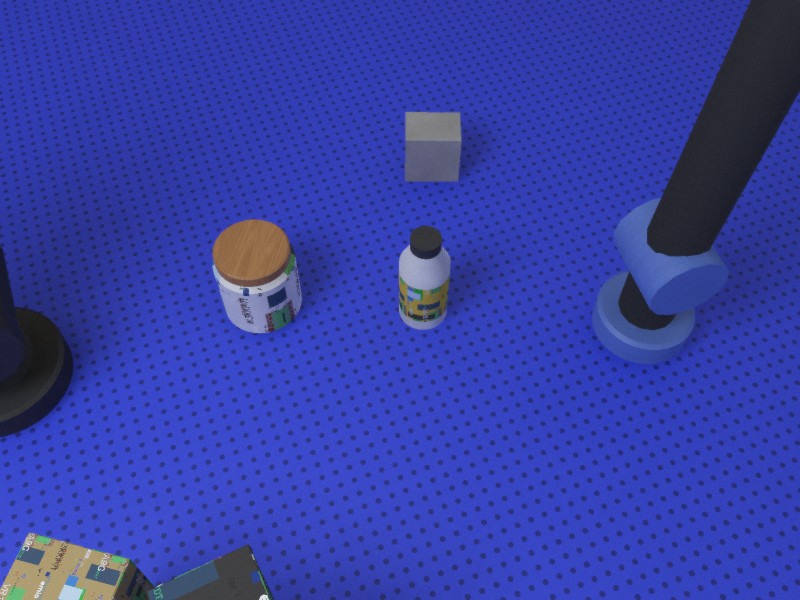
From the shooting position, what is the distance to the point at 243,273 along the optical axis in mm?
777

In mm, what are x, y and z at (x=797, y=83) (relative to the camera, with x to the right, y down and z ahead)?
(272, -148, 566)

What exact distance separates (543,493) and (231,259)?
364 mm

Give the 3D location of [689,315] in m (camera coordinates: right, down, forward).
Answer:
(0.289, 0.015, 0.824)

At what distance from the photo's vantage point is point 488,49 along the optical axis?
1107 mm

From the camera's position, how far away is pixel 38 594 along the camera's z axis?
0.504m

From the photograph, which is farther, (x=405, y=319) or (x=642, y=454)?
(x=405, y=319)

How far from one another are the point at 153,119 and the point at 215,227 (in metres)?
0.200

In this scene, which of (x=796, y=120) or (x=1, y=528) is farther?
(x=796, y=120)

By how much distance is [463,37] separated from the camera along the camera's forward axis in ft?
3.677

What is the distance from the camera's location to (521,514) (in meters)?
0.745

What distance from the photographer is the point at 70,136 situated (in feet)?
3.324

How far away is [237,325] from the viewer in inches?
33.37

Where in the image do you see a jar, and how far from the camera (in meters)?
(257, 276), 0.775 meters

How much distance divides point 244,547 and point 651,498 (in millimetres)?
404

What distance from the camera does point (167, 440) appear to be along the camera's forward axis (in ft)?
2.575

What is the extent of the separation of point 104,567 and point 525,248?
56.2 cm

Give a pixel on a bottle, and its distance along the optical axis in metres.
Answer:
(424,279), 0.785 metres

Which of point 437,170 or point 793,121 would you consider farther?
point 793,121
